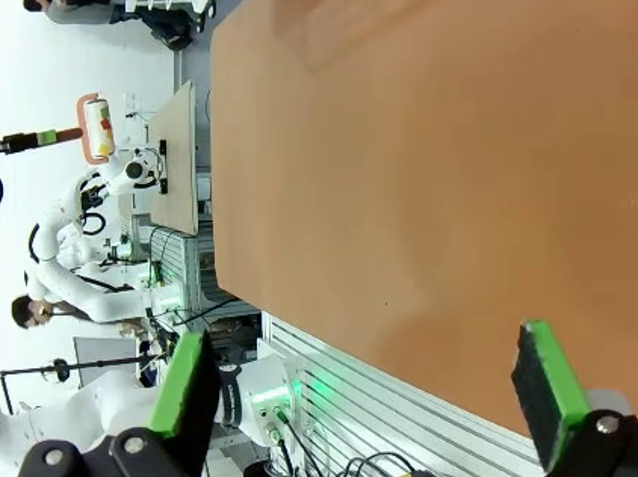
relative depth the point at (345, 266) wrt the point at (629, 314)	0.41 m
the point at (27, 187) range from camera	3.19 m
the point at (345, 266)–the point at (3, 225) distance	3.17 m
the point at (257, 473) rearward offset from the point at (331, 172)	0.59 m
